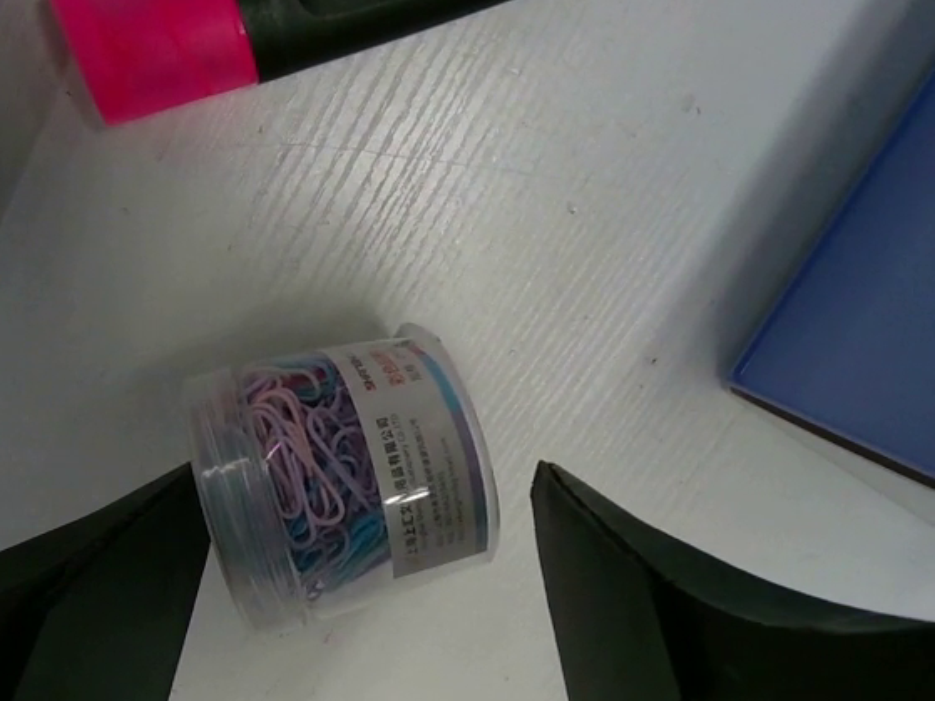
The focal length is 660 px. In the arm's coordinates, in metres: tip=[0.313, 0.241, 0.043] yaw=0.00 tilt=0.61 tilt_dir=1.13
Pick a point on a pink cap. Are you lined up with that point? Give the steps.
Pink cap: at (153, 52)
Where the gripper would land if it went straight down: (372, 477)
Offset right in the image ≈ -0.039 m
Offset up in the image ≈ 0.087 m
Image right, in the arm's axes = (cos(yaw), sin(yaw)) = (cos(0.00), sin(0.00)) = (1.000, 0.000)
Image up, in the arm's axes = (-sin(yaw), cos(yaw)) = (0.000, 1.000)
Move = offset right × image right + offset up × image up = -0.039 × (1.000, 0.000) + 0.087 × (0.000, 1.000) = (-0.039, 0.087) m
Target = tip + move = (0.313, 0.241) + (-0.039, 0.087) = (0.274, 0.328) m
Distance to move = √((-0.039)² + 0.087²) = 0.095 m
Lined up (within 0.02 m)? 0.095 ≥ 0.02, so no
